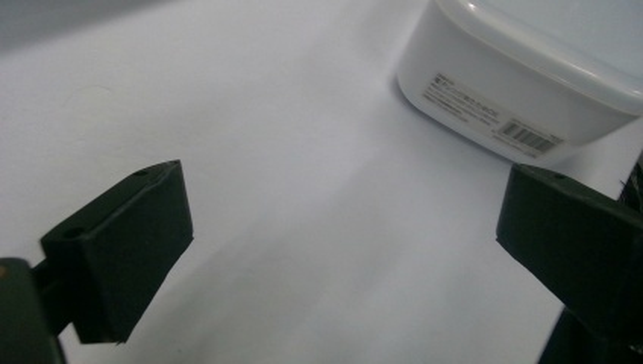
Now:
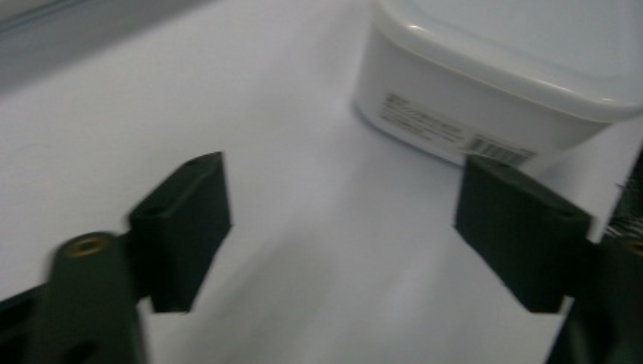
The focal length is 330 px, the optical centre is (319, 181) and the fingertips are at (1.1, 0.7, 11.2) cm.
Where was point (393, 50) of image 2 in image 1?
[449, 29]
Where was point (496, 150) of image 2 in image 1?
[527, 135]
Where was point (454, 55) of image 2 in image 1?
[508, 40]
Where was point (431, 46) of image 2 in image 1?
[488, 29]
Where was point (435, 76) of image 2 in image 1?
[486, 60]
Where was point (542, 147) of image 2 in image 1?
[570, 135]
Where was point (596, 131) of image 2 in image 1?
[624, 123]
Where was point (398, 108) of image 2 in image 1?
[442, 88]
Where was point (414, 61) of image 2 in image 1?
[468, 43]
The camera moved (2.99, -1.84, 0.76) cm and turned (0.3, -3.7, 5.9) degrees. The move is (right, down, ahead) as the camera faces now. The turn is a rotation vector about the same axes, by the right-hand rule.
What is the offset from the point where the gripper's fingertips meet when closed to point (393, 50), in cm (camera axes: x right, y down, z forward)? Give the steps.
Match in image 1: (449, 29)
Lens distortion: small
With the camera's turn undone = (449, 29) rotated by (-0.3, 3.7, -5.9) degrees = (457, 13)
Parallax in x = 457 - 393 = 64 px
Pixels from centre = 457 - 319 = 138 px
Depth = (focal length * move right - pixels from centre * move ahead) / parallax = (330 * 2.99 - 138 * 0.76) / 64 = (986.7 - 104.88) / 64 = 881.82 / 64 = 13.8 cm
Right of the camera = (x - centre x) * depth / focal length = (393 - 319) * 13.8 / 330 = 3.1 cm
Down from the camera = (y - centre y) * depth / focal length = (50 - 181) * 13.8 / 330 = -5.5 cm
Offset = (right, down, depth) - fingertips = (3.1, -5.5, 13.8) - (1.1, 0.7, 11.2) = (2.0, -6.2, 2.6) cm
Between the fingers? no
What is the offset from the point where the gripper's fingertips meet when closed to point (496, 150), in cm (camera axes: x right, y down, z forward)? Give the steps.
Match in image 1: (527, 135)
Lens distortion: small
With the camera's turn undone = (527, 135) rotated by (-0.3, 3.7, -5.9) degrees = (552, 112)
Parallax in x = 552 - 496 = 56 px
Pixels from centre = 552 - 319 = 233 px
Depth = (focal length * move right - pixels from centre * move ahead) / parallax = (330 * 2.99 - 233 * 0.76) / 56 = (986.7 - 177.08) / 56 = 809.62 / 56 = 14.5 cm
Right of the camera = (x - centre x) * depth / focal length = (496 - 319) * 14.5 / 330 = 7.8 cm
Down from the camera = (y - centre y) * depth / focal length = (150 - 181) * 14.5 / 330 = -1.4 cm
Offset = (right, down, depth) - fingertips = (7.8, -1.4, 14.5) - (1.1, 0.7, 11.2) = (6.7, -2.1, 3.3) cm
Between the fingers? no
